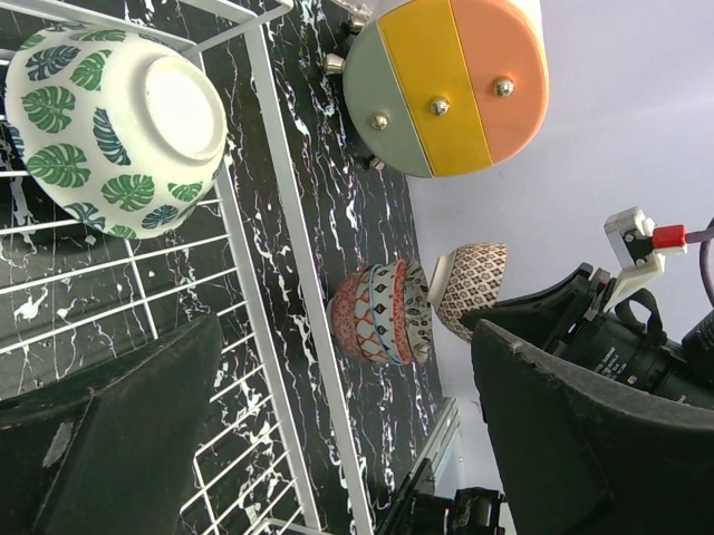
Q1. With x increasing rightward, is the step dx from the rack at (247, 22) to the image centre positive?
A1. Yes.

Q2. In a per-half count of items, which half's total, left or right, does the bowl at (117, 119) not add to?
A2. Right.

